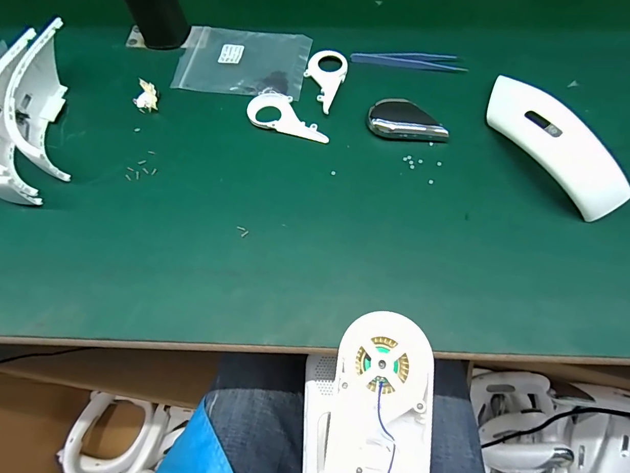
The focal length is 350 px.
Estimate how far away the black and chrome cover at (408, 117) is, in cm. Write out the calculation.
Edges: (366, 124), (446, 129)
Real span ≈ 8.3 cm
Apparent span = √((446 - 366)² + (129 - 124)²) = 80 px
Depth = focal length × real span / apparent span = 350 × 8.3 / 80 = 36.3 cm
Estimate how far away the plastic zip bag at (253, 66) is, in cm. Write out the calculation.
Edges: (179, 57), (305, 69)
Real span ≈ 14.7 cm
Apparent span = √((305 - 179)² + (69 - 57)²) = 127 px
Depth = focal length × real span / apparent span = 350 × 14.7 / 127 = 40.5 cm
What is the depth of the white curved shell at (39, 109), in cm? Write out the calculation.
Edges: (57, 16), (63, 181)
Real span ≈ 16.9 cm
Apparent span = √((63 - 57)² + (181 - 16)²) = 165 px
Depth = focal length × real span / apparent span = 350 × 16.9 / 165 = 35.8 cm
